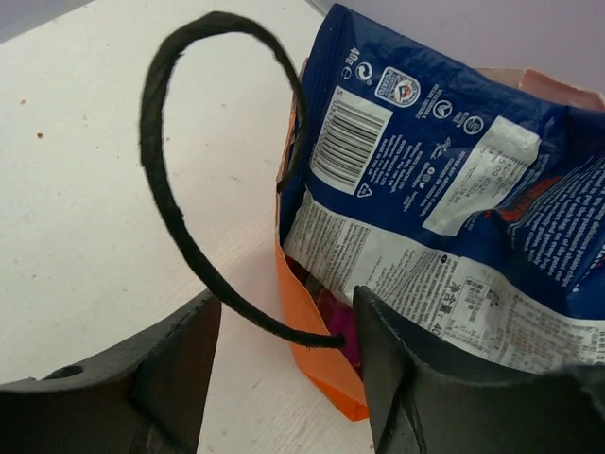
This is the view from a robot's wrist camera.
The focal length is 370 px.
Input: Tell me the distance from the viewpoint to the blue-and-white shiny foil chip packet at (x=444, y=180). In inches, please.
Output: approx. 6.4 inches
